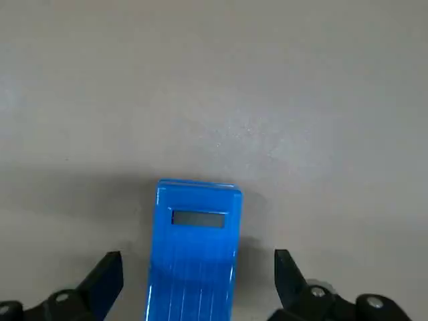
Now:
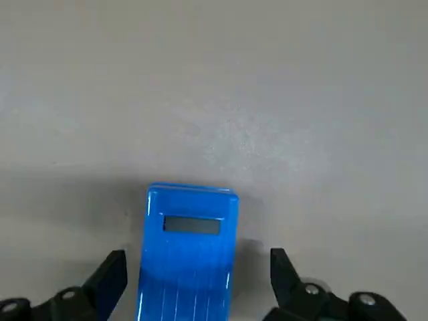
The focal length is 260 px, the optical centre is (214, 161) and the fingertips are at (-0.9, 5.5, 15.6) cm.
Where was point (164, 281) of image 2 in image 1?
[172, 274]
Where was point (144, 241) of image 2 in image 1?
[154, 234]
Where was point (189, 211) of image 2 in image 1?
[196, 206]
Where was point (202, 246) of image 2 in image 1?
[208, 240]
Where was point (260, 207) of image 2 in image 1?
[262, 203]
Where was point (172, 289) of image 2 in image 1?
[179, 283]
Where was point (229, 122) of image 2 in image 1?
[233, 121]
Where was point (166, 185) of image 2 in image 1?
[174, 181]
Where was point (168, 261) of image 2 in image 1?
[176, 255]
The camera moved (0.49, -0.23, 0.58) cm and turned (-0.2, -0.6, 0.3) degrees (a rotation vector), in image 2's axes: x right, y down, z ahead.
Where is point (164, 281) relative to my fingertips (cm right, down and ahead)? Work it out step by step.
In image 1: (172, 274)
Lens distortion: small
Corrected for the turn = (172, 274) rotated by (0.2, 0.6, -0.3) degrees = (175, 273)
Shift in x = 175 - 164 = 11 px
Pixels from centre = 175 - 214 = -39 px
Depth = (focal length * move right - pixels from centre * move ahead) / shift = (260 * 0.49 - (-39) * 0.58) / 11 = (127.4 - (-22.62)) / 11 = 150.02 / 11 = 13.6 cm
Right of the camera = (x - centre x) * depth / focal length = (164 - 214) * 13.6 / 260 = -2.6 cm
Down from the camera = (y - centre y) * depth / focal length = (281 - 161) * 13.6 / 260 = 6.3 cm
From the fingertips = (right, down, depth) - fingertips = (-2.6, 6.3, 13.6) - (-0.9, 5.5, 15.6) = (-1.7, 0.8, -2.0) cm
Between the fingers? yes
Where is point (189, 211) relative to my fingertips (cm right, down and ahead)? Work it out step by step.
In image 1: (196, 206)
Lens distortion: small
Corrected for the turn = (196, 206) rotated by (0.2, 0.6, -0.3) degrees = (199, 205)
Shift in x = 199 - 189 = 10 px
Pixels from centre = 199 - 214 = -15 px
Depth = (focal length * move right - pixels from centre * move ahead) / shift = (260 * 0.49 - (-15) * 0.58) / 10 = (127.4 - (-8.7)) / 10 = 136.1 / 10 = 13.6 cm
Right of the camera = (x - centre x) * depth / focal length = (189 - 214) * 13.6 / 260 = -1.3 cm
Down from the camera = (y - centre y) * depth / focal length = (211 - 161) * 13.6 / 260 = 2.6 cm
From the fingertips = (right, down, depth) - fingertips = (-1.3, 2.6, 13.6) - (-0.9, 5.5, 15.6) = (-0.4, -2.9, -2.0) cm
Between the fingers? no
